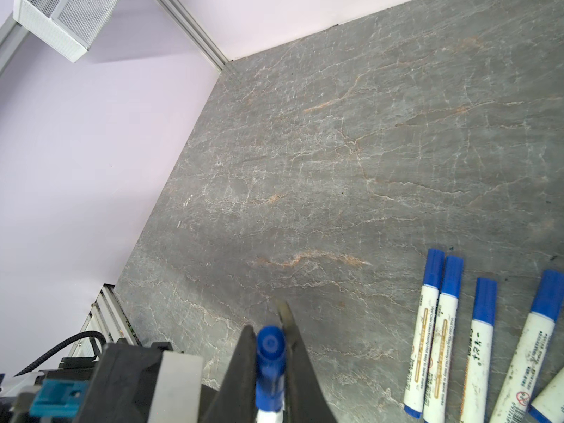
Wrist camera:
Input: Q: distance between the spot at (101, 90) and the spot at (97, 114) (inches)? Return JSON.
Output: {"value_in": 2.1}
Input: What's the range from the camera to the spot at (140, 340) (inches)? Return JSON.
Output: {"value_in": 18.6}
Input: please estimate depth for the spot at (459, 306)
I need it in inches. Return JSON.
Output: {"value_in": 9.0}
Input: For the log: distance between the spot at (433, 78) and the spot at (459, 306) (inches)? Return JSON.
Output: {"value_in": 10.4}
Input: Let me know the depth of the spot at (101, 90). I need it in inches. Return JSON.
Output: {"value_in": 21.4}
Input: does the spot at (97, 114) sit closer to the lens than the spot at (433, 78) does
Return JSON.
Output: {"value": false}
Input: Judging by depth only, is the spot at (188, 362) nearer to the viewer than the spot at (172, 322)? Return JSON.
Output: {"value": true}
